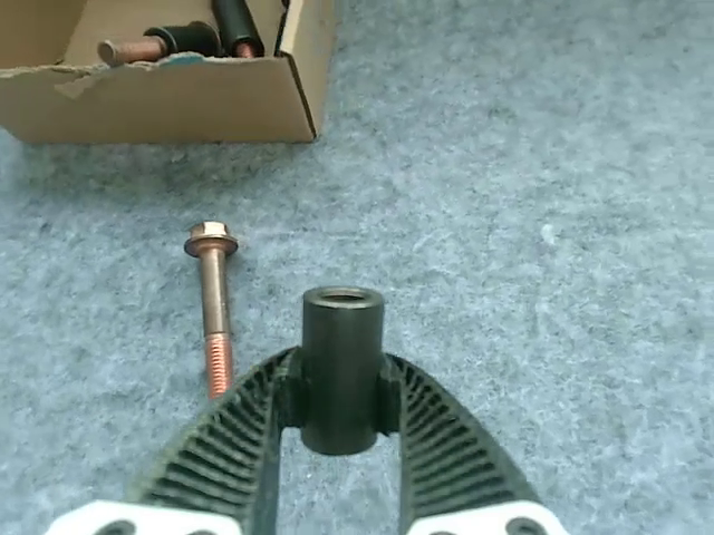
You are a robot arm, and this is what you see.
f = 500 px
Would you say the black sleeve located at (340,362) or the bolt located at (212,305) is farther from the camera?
bolt
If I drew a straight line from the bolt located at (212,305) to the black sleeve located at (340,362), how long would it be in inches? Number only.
3.9
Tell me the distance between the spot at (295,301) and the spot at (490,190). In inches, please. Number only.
3.6
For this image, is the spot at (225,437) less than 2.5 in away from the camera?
No.
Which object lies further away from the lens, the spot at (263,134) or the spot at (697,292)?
spot at (263,134)
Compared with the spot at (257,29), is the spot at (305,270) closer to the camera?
Yes.
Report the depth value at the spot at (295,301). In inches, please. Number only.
7.7
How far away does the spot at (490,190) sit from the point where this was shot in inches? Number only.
8.1
